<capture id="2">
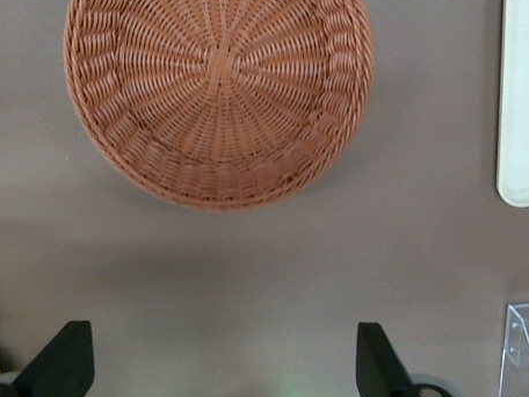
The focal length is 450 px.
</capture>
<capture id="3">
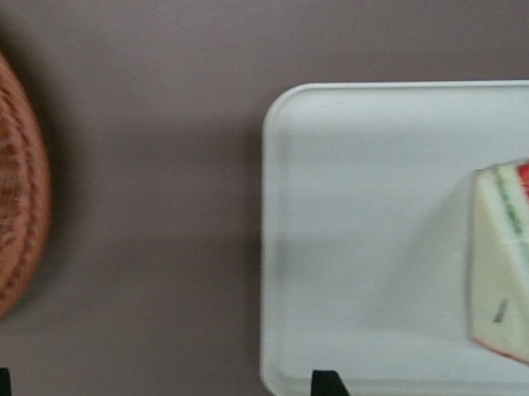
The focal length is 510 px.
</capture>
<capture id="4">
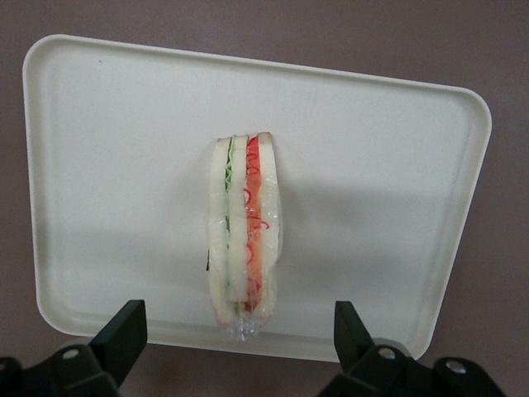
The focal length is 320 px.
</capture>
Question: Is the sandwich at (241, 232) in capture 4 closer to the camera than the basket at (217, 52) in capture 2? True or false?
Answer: true

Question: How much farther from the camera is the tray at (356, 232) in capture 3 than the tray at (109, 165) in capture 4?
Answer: 11.3 cm

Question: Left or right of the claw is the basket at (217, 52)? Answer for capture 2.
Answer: left

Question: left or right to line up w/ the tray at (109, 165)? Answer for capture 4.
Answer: left

